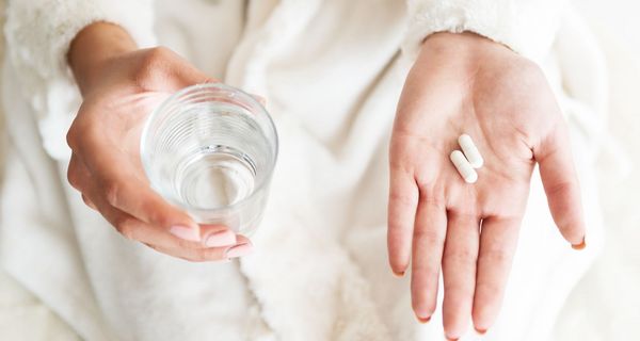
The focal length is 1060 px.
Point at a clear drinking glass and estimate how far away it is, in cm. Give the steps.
Position in the image: (211, 155)
Edges: (177, 92), (254, 230)
Size in pixels = √((254 - 177)² + (230 - 92)²) = 158 px
Physical size ≈ 8.6 cm
Depth = focal length · physical size / size in pixels = 1060 · 8.6 / 158 = 57.7 cm
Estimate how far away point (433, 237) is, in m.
0.604
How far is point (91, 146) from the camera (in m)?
0.573
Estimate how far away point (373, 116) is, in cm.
70.3
